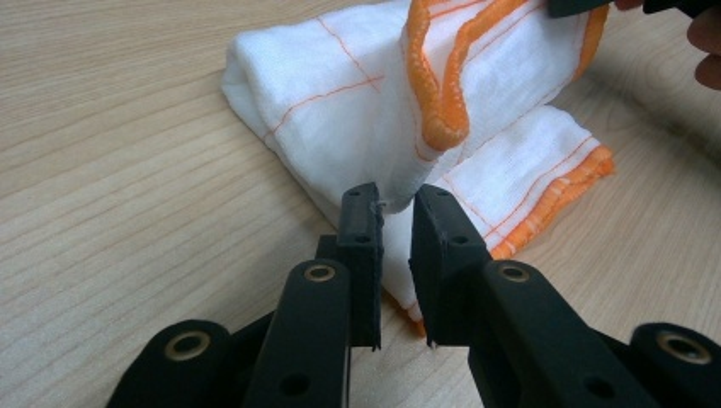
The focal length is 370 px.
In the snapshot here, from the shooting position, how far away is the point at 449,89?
0.078 meters

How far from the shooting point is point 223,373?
5.6 cm

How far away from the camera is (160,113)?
13.6 centimetres

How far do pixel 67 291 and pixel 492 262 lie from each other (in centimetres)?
11.0

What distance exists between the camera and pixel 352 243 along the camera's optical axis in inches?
2.92

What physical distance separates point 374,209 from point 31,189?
0.346ft

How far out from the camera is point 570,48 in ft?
0.510

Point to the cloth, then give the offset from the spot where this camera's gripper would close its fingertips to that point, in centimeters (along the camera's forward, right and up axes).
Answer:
(323,94), offset (1.8, -2.3, 4.7)

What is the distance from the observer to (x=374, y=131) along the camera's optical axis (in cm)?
9.9

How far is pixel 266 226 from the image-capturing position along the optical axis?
0.124m

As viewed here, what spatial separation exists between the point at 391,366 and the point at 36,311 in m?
0.097

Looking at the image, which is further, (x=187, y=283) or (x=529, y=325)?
(x=187, y=283)

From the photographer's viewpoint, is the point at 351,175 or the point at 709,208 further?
the point at 709,208

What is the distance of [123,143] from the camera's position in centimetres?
12.6

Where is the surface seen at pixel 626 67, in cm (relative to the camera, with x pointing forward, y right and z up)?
(25.1, 18.2, 9.4)

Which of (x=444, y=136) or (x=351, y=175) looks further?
(x=351, y=175)

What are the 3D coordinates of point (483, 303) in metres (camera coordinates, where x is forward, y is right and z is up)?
(0.068, 0.023, -0.018)

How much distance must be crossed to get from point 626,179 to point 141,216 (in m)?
0.218
